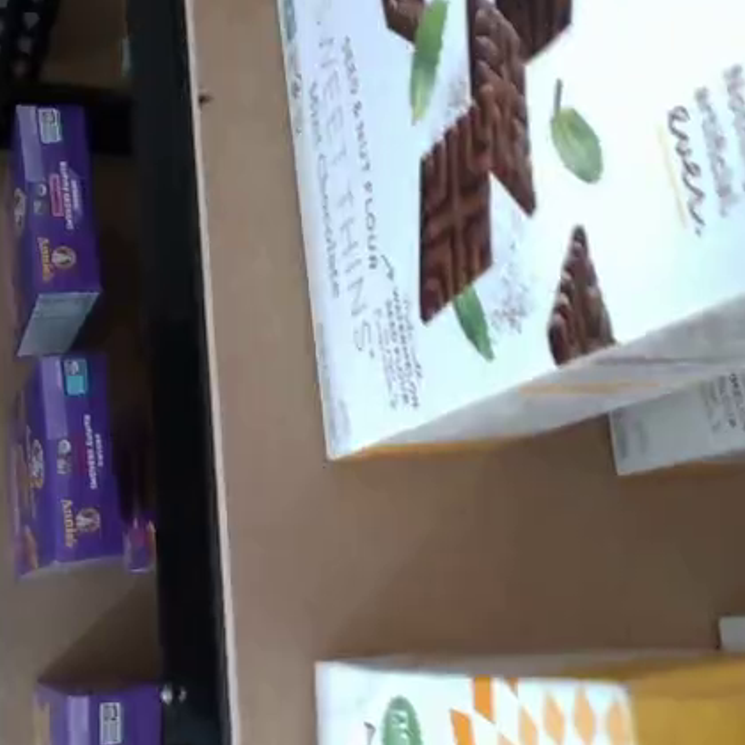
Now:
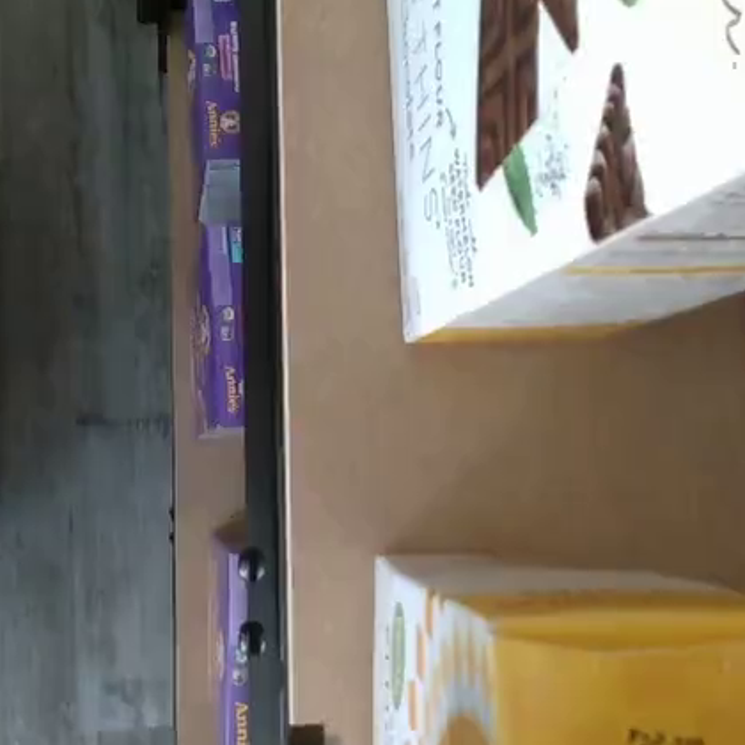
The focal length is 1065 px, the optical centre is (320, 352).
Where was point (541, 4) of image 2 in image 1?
[493, 175]
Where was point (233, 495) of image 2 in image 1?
[62, 636]
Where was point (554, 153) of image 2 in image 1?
[512, 294]
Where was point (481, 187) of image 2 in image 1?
[426, 321]
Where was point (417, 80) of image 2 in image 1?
[342, 229]
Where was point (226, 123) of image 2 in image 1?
[58, 258]
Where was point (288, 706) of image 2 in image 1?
out of view
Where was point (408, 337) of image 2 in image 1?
[333, 455]
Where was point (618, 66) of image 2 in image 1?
[579, 227]
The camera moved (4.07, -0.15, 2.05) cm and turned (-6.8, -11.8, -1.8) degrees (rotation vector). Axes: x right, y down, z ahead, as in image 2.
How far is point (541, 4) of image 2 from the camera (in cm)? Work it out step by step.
In image 1: (493, 175)
Lens distortion: small
With the camera's turn undone = (493, 175) rotated by (6.8, 11.8, 1.8) degrees = (746, 36)
Parallax in x = 746 - 541 = 205 px
Pixels from centre = 746 - 320 = 426 px
Depth = (focal length * move right - pixels from centre * move ahead) / parallax = (1065 * 4.07 - 426 * 2.05) / 205 = (4334.55 - 873.3) / 205 = 3461.25 / 205 = 16.9 cm
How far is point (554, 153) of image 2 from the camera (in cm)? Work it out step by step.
In image 1: (512, 294)
Lens distortion: small
With the camera's turn undone = (512, 294) rotated by (6.8, 11.8, 1.8) degrees = (759, 168)
Parallax in x = 759 - 554 = 205 px
Pixels from centre = 759 - 320 = 439 px
Depth = (focal length * move right - pixels from centre * move ahead) / parallax = (1065 * 4.07 - 439 * 2.05) / 205 = (4334.55 - 899.95) / 205 = 3434.6 / 205 = 16.8 cm
